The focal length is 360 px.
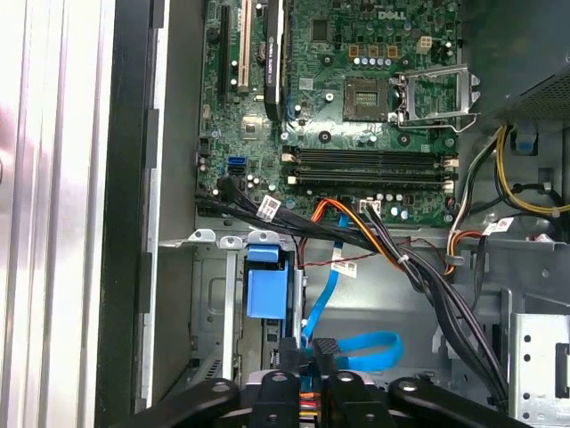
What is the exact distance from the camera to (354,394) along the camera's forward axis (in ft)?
0.34

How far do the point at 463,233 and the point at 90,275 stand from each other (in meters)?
0.36

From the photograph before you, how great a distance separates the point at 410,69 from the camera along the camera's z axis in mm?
336

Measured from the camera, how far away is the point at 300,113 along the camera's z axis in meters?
0.34

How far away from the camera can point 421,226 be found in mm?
336

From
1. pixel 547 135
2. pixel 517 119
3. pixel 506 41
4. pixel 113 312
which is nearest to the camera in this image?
pixel 113 312

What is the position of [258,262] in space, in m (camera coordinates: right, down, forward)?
(-0.013, 0.025, 0.197)

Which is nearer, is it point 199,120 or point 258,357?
point 258,357

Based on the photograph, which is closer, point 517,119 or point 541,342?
point 541,342

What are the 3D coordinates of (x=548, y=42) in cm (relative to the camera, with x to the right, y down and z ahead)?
(17.1, -11.3, 22.5)

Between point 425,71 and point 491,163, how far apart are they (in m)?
0.11

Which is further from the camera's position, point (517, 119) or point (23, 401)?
point (23, 401)

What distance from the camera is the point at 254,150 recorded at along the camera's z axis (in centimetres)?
33.8

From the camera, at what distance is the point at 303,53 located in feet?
1.12

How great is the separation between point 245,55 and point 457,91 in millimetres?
201

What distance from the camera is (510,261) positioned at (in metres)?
0.24

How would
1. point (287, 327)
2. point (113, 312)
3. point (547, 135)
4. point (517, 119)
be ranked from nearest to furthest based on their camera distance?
point (113, 312)
point (287, 327)
point (517, 119)
point (547, 135)

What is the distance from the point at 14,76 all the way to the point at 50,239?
177 millimetres

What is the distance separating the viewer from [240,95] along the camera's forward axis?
33.9 centimetres

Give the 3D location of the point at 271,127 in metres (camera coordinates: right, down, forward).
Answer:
(-0.011, -0.086, 0.339)

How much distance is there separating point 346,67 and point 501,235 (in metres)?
0.20

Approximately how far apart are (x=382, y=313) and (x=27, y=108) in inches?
16.63

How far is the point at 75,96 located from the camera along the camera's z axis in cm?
36.6
